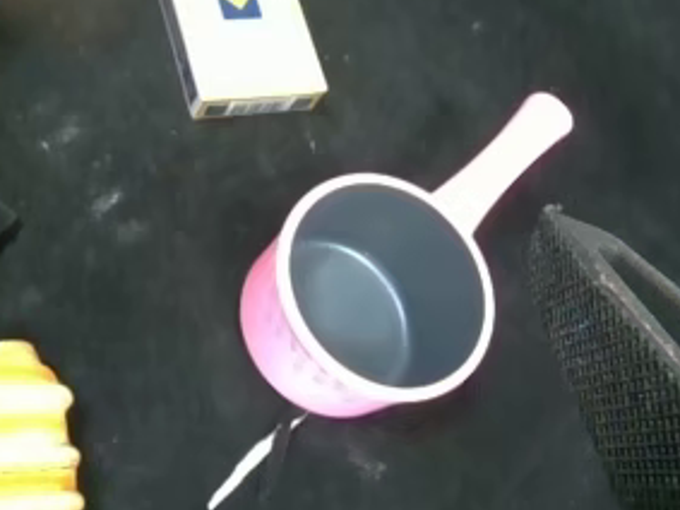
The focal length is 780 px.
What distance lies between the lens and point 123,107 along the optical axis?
1.077 ft

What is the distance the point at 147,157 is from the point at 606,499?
0.813ft

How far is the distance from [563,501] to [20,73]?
0.295m

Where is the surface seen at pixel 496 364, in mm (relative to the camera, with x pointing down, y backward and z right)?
(49, -363, 67)

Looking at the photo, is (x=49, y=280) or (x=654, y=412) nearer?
(x=654, y=412)

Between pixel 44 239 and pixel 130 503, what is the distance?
10.7 cm

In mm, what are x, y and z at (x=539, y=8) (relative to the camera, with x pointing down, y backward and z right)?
(-136, -463, 106)

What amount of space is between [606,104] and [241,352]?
25.9 centimetres

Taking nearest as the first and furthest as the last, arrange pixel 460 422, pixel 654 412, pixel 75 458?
1. pixel 654 412
2. pixel 75 458
3. pixel 460 422

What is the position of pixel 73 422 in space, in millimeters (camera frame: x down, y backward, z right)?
(62, -273, -98)

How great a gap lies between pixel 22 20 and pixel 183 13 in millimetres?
71

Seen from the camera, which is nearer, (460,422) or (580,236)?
(580,236)

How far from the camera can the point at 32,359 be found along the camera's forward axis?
9.97 inches

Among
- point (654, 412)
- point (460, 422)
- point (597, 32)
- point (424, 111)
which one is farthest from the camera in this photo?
point (597, 32)

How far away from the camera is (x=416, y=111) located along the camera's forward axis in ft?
1.308

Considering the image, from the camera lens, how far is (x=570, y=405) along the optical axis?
37.3 cm

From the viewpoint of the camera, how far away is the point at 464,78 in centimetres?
42.0

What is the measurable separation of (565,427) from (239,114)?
201 mm

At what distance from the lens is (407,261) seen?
1.103ft

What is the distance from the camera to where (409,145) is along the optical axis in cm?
38.9

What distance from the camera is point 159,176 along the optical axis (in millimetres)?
324

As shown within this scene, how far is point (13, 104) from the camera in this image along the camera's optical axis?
1.003ft
